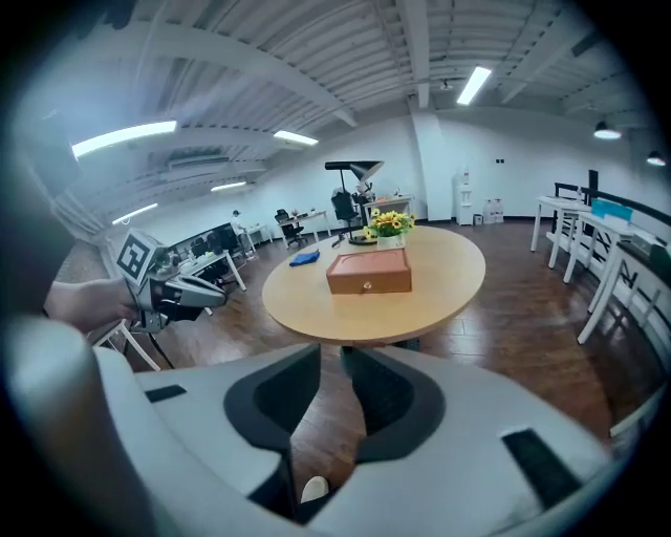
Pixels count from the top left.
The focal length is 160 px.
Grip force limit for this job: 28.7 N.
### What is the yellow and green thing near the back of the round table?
It is a bunch of yellow flowers with green leaves in a pot.

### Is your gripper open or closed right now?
My gripper is open, with a gap between its two dark fingers.

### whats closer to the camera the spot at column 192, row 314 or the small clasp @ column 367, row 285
The spot at column 192, row 314

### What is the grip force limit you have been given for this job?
28.7 N

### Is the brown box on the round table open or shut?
The brown box is shut.

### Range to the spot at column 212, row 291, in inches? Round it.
9 inches

